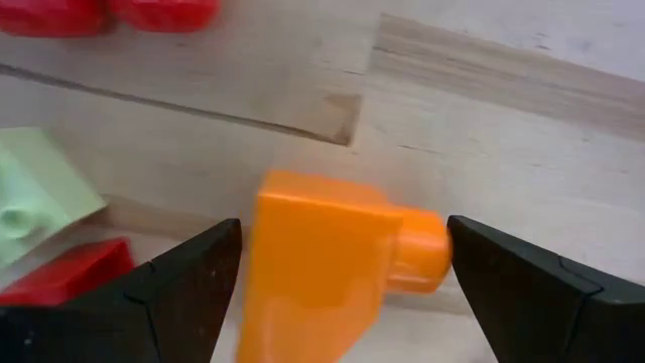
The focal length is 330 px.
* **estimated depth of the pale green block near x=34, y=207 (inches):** 3.4
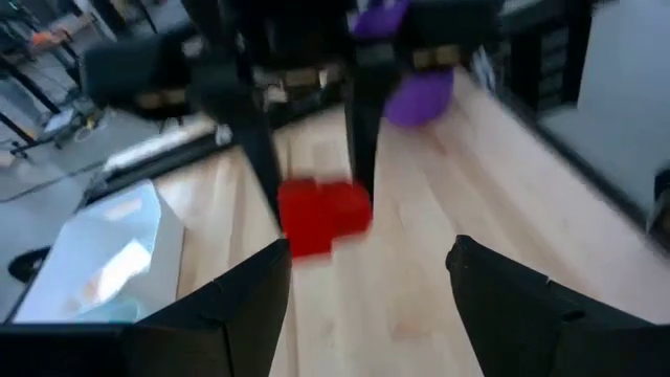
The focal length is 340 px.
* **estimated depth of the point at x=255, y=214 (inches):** 18.7
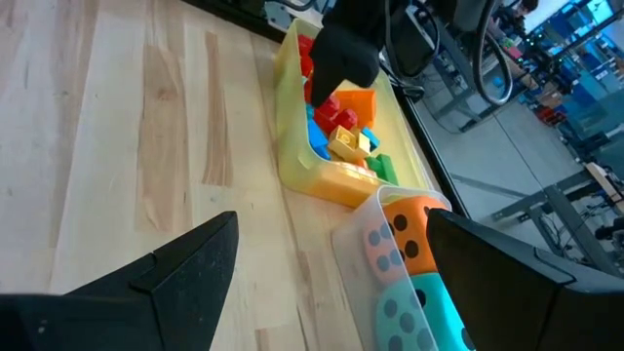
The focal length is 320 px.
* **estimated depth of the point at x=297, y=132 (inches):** 12.9
